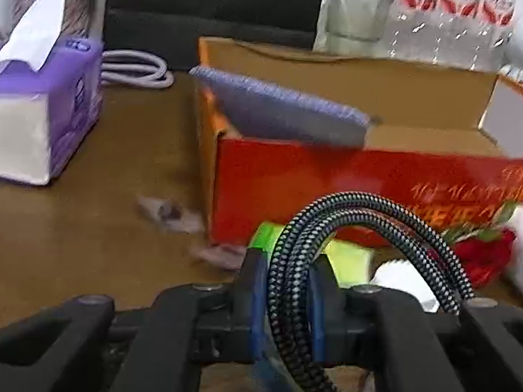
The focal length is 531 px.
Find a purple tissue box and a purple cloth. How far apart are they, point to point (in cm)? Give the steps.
Purple tissue box: at (16, 120), depth ≈ 30.7 cm
Purple cloth: at (284, 106), depth ≈ 27.5 cm
Difference in the image plane ≈ 17.3 cm
Depth difference = 30.7 - 27.5 = 3.2 cm
Straight-line distance = √(difference in the image plane² + depth difference²) = √(17.3² + 3.2²) = 17.6 cm
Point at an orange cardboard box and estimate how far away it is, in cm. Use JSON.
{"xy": [405, 184], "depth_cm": 30.5}
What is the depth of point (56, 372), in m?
0.065
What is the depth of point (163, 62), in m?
0.576
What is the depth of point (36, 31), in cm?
33.8
